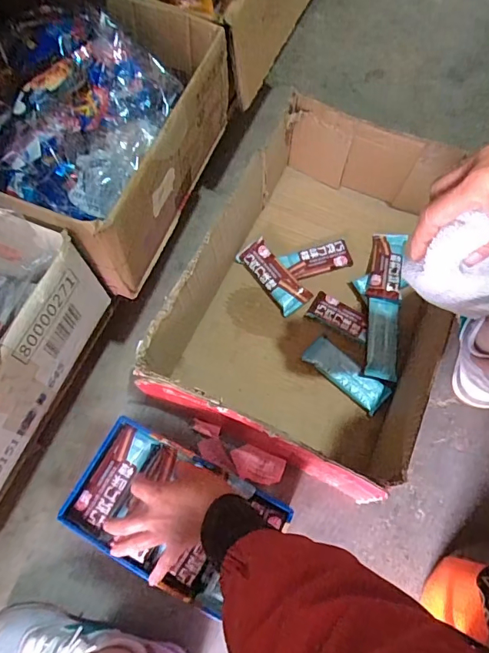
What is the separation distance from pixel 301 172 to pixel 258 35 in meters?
0.26

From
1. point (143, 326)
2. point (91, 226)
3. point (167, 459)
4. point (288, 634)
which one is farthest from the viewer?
point (143, 326)

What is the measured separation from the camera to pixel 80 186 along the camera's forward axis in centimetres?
48.4

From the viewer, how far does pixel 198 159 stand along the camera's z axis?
0.54 meters

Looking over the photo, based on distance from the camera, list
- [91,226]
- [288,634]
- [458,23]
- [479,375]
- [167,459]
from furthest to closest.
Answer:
[458,23]
[479,375]
[167,459]
[91,226]
[288,634]

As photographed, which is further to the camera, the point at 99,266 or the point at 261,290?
the point at 261,290

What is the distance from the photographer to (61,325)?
0.42 meters

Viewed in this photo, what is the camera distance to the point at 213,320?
0.70 meters

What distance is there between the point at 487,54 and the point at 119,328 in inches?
35.42

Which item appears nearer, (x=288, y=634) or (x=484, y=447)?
(x=288, y=634)

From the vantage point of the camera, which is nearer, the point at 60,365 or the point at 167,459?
the point at 60,365

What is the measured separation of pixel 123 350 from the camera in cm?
69.0

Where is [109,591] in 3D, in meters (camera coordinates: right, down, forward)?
(-0.169, 0.332, 0.567)

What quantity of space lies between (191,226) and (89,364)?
284mm

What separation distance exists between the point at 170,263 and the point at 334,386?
32.1 cm

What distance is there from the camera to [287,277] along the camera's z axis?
0.70 meters

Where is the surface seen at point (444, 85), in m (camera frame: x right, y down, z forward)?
(0.390, -0.468, 0.879)

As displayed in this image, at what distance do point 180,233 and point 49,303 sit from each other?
0.39m

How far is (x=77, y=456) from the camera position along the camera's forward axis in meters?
0.62

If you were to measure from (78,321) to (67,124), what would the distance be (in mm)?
197

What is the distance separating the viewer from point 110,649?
0.47 m

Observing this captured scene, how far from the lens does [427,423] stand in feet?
2.13

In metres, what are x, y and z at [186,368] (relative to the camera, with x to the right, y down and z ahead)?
(-0.087, 0.063, 0.675)
